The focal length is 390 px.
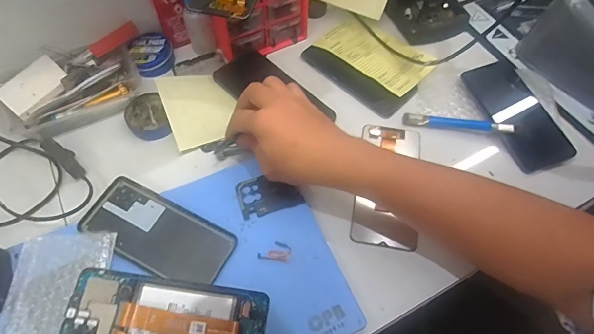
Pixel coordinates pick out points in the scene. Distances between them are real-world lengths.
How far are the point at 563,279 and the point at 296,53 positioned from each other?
0.414 metres

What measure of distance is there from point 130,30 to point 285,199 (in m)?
0.319

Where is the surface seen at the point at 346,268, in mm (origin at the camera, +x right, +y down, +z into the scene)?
(52, 106, 407)

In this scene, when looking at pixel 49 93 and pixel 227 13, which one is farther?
pixel 49 93

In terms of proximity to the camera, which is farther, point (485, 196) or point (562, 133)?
point (562, 133)

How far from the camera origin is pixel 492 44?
570mm

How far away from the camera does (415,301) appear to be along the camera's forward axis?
39.4 cm

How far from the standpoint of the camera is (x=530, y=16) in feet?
1.951

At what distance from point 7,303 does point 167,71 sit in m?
0.341

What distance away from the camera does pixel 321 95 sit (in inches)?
20.43

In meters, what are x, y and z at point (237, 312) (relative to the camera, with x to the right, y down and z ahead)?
(-0.048, 0.118, 0.313)

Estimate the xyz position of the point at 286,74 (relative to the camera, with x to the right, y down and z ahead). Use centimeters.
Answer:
(-1.4, -12.5, 52.7)

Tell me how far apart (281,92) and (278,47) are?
0.189 m

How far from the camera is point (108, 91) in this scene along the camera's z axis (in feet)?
1.676

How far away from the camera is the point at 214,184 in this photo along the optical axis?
453 millimetres

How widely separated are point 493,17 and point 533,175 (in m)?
0.277

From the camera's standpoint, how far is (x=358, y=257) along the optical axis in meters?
0.414

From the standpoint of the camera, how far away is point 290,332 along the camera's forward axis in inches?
14.60

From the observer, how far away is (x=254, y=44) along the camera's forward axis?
562 mm

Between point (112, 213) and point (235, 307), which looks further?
point (112, 213)

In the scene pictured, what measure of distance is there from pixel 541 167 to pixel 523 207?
17.7cm

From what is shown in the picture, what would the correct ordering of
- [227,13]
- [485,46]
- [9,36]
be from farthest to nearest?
[485,46]
[9,36]
[227,13]

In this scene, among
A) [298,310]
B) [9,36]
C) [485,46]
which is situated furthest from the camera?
[485,46]
